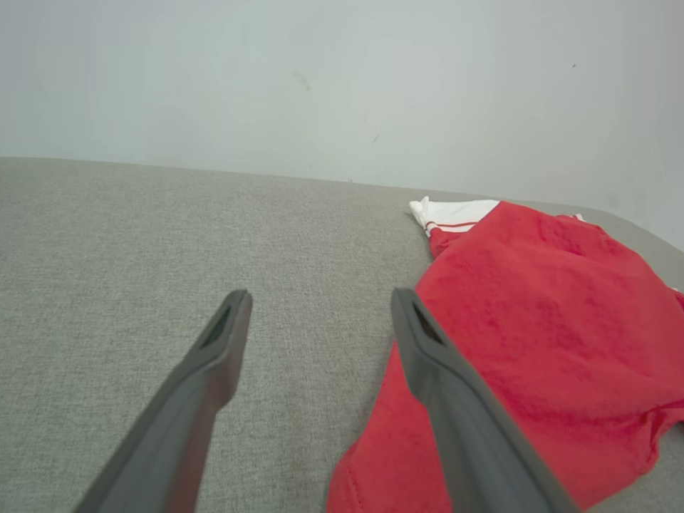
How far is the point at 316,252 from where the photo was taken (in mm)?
278

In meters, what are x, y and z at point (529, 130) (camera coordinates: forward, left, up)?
(0.792, -0.413, 0.278)

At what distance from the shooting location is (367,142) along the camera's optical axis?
702 mm

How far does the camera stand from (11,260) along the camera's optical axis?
0.659 feet

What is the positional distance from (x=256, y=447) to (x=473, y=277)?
0.559ft

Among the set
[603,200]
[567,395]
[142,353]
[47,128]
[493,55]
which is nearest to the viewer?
[142,353]

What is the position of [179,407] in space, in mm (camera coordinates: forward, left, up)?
(63, 30, -28)

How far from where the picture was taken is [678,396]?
0.703 ft

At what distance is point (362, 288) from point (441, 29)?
22.91 inches

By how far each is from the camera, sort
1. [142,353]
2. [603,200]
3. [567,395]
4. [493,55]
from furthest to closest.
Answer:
[603,200] → [493,55] → [567,395] → [142,353]

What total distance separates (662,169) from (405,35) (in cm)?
85.6

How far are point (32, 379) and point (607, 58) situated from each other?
1030 mm

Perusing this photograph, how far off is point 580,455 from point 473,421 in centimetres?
17.3

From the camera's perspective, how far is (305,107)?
24.71 inches

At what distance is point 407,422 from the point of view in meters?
0.162

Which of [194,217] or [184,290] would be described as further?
[194,217]

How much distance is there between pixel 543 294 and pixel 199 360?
0.229 meters

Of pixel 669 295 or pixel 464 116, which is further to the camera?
pixel 464 116

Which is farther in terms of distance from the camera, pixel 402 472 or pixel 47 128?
pixel 47 128

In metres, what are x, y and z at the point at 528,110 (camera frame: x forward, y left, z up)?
(0.761, -0.396, 0.312)

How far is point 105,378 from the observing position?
15.6 cm

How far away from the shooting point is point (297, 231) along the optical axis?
11.75 inches

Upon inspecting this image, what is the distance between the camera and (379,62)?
2.028 feet
